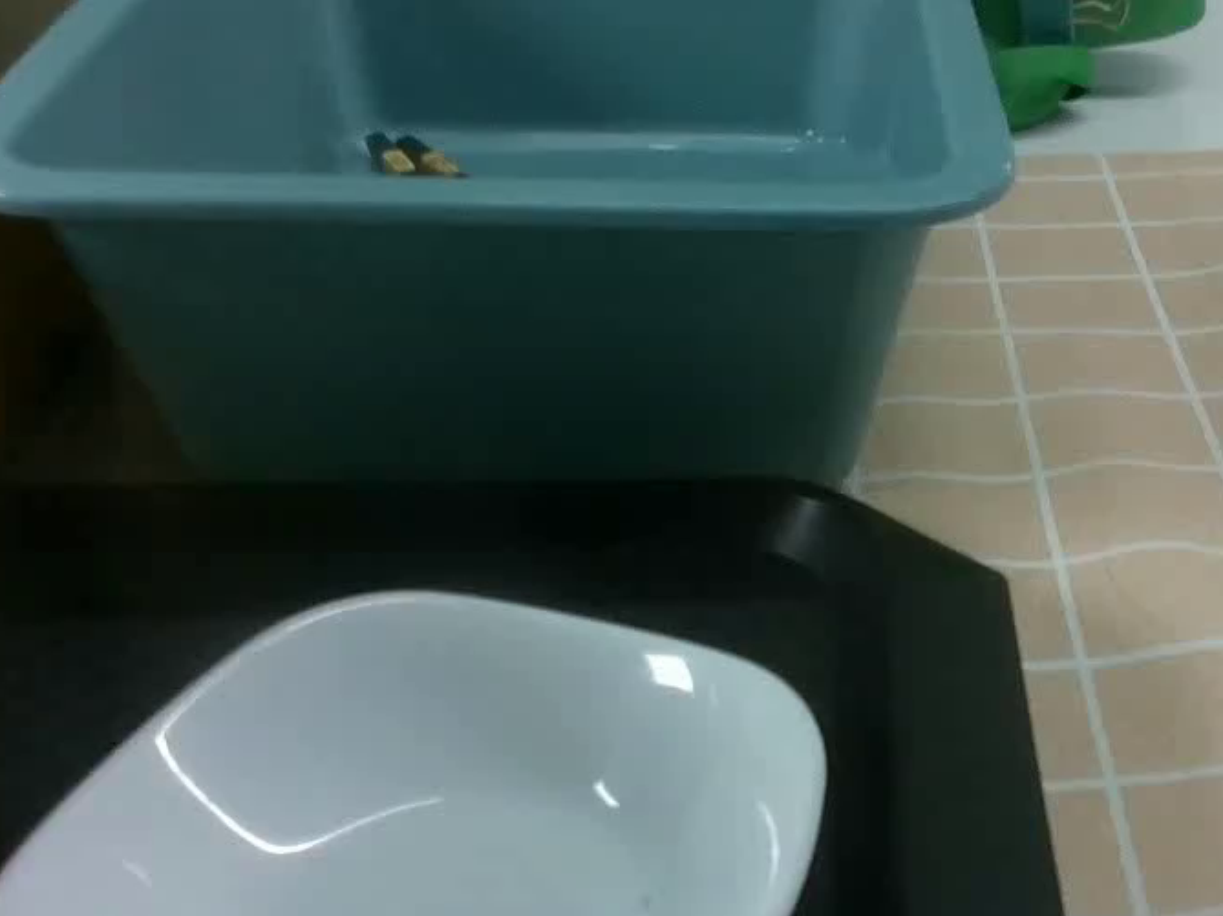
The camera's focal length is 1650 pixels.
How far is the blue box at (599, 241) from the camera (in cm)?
33.9
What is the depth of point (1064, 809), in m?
0.32
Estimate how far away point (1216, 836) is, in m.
0.32
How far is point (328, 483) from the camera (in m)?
0.39
